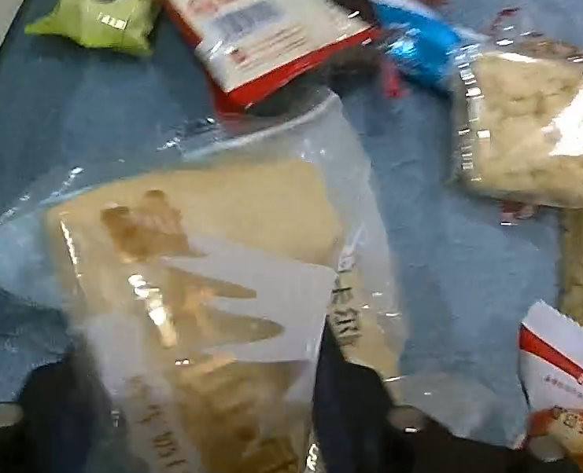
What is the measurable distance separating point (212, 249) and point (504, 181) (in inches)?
5.39

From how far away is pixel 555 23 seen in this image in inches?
11.40

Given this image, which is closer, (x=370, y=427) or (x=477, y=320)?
(x=370, y=427)

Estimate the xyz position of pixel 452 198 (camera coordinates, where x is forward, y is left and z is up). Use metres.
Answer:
(0.204, -0.071, 0.016)

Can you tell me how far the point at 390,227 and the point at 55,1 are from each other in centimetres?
16.6

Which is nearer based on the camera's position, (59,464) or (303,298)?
(59,464)

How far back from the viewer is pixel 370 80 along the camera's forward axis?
208mm

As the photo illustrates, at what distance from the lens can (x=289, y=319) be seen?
10.7cm

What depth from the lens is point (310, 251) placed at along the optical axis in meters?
0.118

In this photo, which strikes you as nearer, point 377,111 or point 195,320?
point 195,320

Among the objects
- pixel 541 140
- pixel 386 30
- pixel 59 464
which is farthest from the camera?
pixel 386 30

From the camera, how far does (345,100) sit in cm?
19.9

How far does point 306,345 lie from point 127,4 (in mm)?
140

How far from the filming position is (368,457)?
7.8 cm

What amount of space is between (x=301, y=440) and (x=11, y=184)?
12.3 centimetres

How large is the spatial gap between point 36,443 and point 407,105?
195mm

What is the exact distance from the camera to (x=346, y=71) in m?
0.196

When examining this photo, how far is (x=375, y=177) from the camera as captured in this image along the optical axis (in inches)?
7.58

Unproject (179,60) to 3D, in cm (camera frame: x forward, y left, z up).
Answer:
(17.9, 4.3, 7.0)

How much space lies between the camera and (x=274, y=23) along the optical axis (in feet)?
0.521

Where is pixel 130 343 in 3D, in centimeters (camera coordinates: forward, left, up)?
(9.7, 3.3, -2.3)

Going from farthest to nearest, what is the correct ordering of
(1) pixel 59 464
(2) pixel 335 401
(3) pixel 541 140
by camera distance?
(3) pixel 541 140 → (2) pixel 335 401 → (1) pixel 59 464

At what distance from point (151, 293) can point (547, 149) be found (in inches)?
6.73
